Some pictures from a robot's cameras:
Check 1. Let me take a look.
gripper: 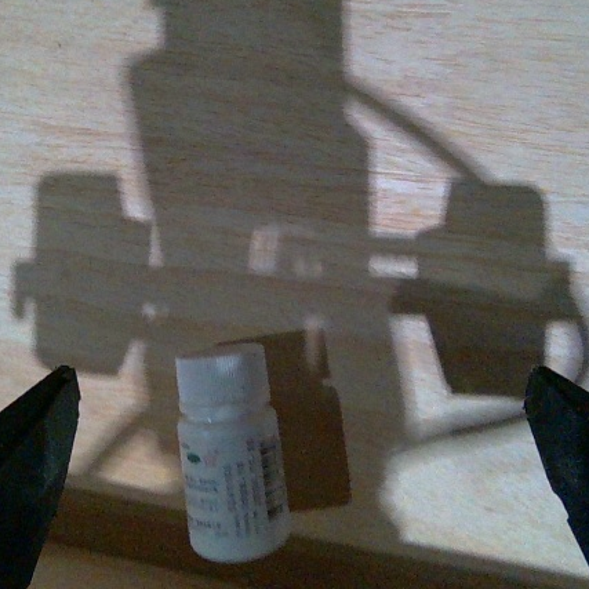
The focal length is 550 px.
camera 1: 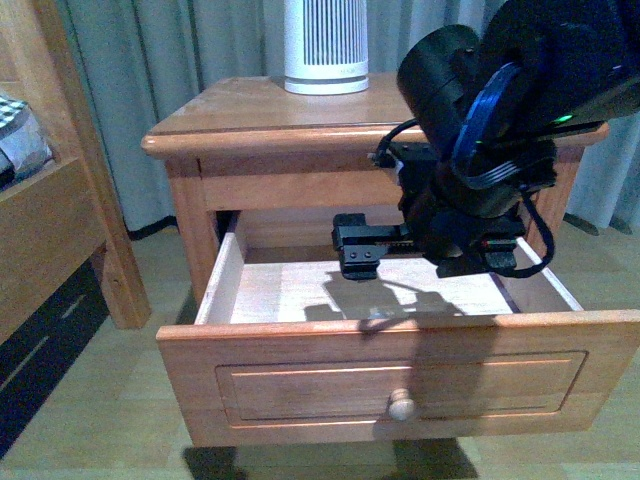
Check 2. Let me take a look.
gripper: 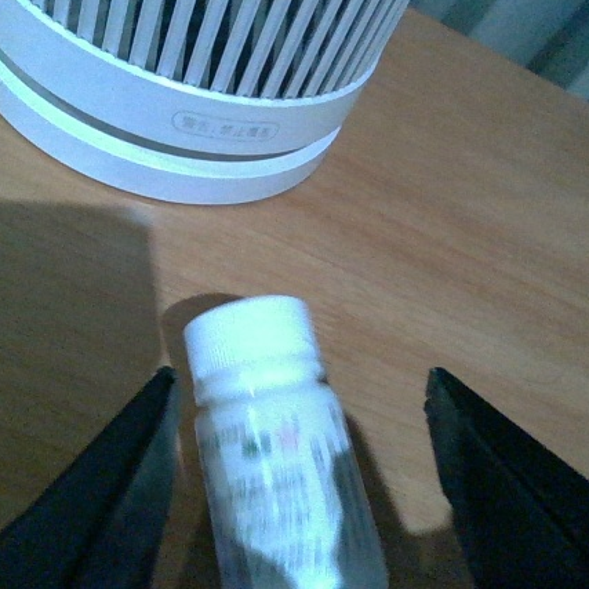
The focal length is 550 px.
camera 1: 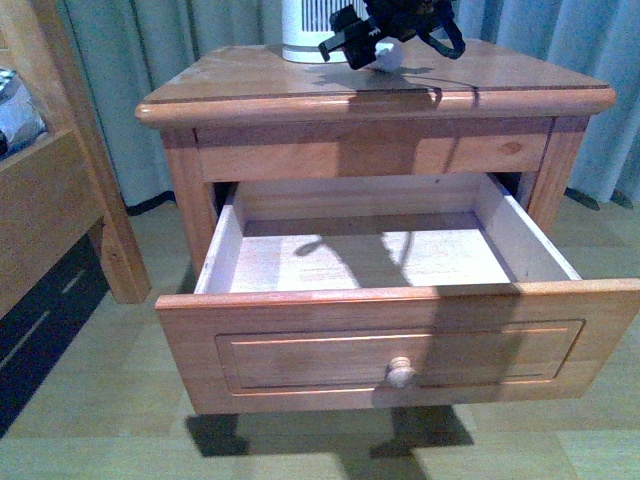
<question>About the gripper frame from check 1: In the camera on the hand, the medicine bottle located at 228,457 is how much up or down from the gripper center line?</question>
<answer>Down by 51 mm</answer>
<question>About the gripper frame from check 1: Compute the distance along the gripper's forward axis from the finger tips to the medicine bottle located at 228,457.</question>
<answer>28 mm</answer>
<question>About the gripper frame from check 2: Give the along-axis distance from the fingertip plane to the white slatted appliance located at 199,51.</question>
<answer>86 mm</answer>
